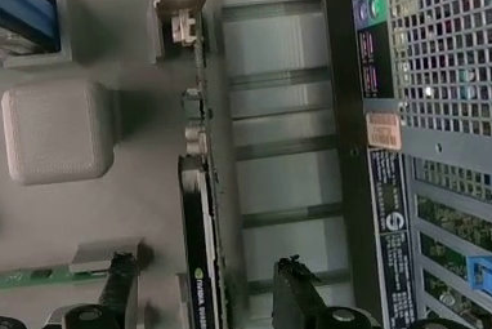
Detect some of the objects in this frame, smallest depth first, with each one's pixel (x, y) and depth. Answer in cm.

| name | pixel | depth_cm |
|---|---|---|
| gray plastic block | [56, 130] | 14.4 |
| gray plastic block | [156, 47] | 24.7 |
| gray plastic block | [89, 257] | 26.9 |

